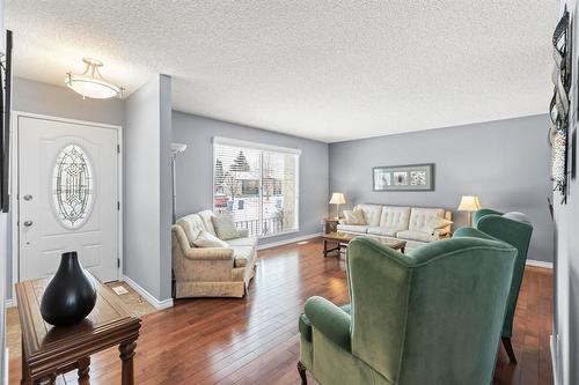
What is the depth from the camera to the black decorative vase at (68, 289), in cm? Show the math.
Opposite edges: (68, 251), (68, 326)
Actual size across the line of sight ≈ 32.4 cm
Apparent size = 326 − 251 = 75 px
Focal length ≈ 270 px
Distance from the camera = focal length × actual size ÷ apparent size = 270 × 32.4 ÷ 75 = 116.6 cm
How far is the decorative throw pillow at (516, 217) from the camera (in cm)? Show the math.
Opposite edges: (503, 215), (530, 221)
Actual size across the line of sight ≈ 20.9 cm
Apparent size = √((530 − 503)² + (221 − 215)²) = 28 px
Distance from the camera = focal length × actual size ÷ apparent size = 270 × 20.9 ÷ 28 = 201.5 cm
